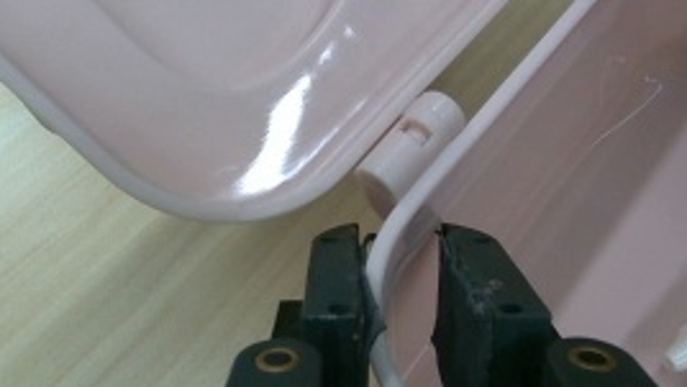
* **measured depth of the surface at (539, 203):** 22.1 centimetres
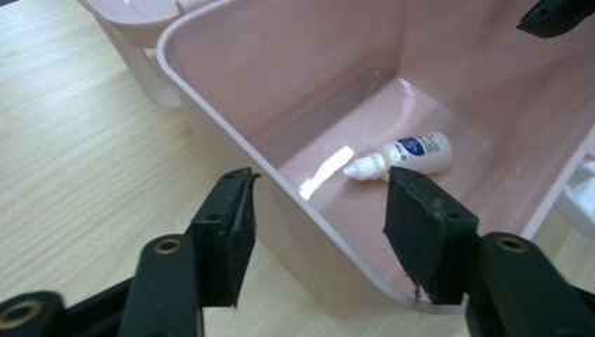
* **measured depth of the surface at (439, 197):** 8.1 centimetres
